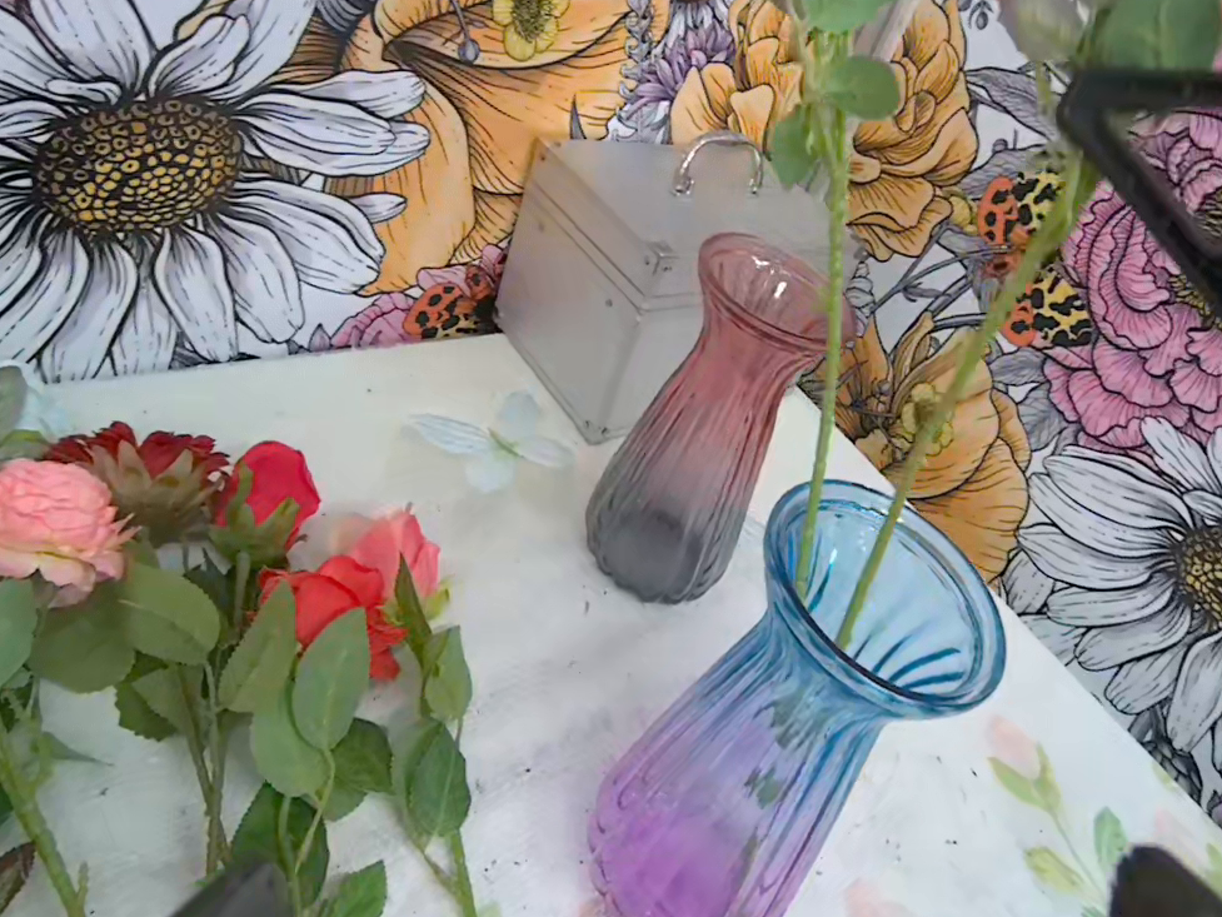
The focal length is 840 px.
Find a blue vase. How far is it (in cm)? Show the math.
Pixel: (723, 798)
Edge pixels: (606, 901), (942, 534)
Size in pixels = sqrt((942 - 606)**2 + (901 - 534)**2) = 498 px
True size ~ 22.8 cm
Depth = focal length * true size / size in pixels = 840 * 22.8 / 498 = 38.5 cm
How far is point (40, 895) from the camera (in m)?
0.333
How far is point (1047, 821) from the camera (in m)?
0.561
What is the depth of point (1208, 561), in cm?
66.1
